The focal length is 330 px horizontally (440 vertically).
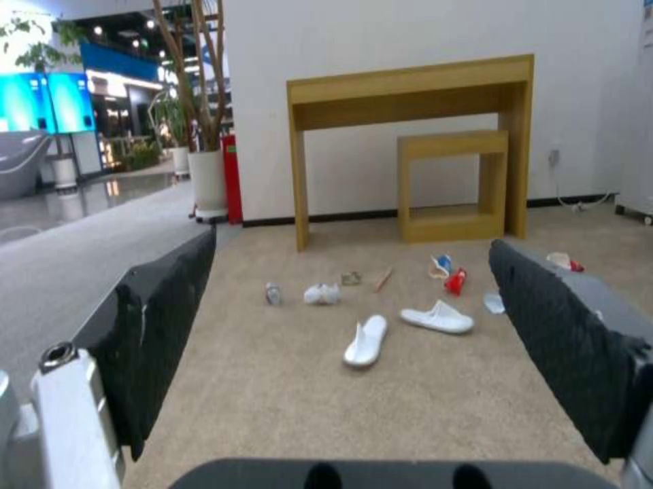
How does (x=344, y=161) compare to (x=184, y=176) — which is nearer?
(x=344, y=161)

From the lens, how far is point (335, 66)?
93.71 inches

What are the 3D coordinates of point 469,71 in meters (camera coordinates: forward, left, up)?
(1.766, -0.771, 0.710)

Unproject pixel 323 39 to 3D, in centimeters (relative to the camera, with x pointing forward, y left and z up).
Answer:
(235.7, 2.6, 111.9)

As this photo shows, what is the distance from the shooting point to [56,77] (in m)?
6.447

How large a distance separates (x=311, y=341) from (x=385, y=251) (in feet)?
2.809

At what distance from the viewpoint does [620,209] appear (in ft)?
6.979

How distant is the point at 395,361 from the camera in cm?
104.3

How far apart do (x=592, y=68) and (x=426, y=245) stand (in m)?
1.592

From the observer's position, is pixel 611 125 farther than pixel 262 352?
Yes

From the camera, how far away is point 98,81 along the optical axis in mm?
6838

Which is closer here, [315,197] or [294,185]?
[294,185]

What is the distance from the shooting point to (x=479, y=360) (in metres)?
1.008

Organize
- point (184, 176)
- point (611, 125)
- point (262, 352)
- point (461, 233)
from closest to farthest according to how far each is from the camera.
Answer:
1. point (262, 352)
2. point (461, 233)
3. point (611, 125)
4. point (184, 176)

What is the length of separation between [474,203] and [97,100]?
7.674 metres

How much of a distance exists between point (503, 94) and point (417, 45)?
683 mm

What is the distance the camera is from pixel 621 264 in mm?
1498

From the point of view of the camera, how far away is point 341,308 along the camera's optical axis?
1.370m

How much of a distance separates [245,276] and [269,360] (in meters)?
0.715

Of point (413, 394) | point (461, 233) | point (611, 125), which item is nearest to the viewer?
point (413, 394)

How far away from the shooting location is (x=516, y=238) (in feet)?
6.163

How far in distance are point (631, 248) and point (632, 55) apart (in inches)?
50.00

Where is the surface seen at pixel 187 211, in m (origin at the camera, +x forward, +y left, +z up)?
(3.447, 1.470, 0.277)
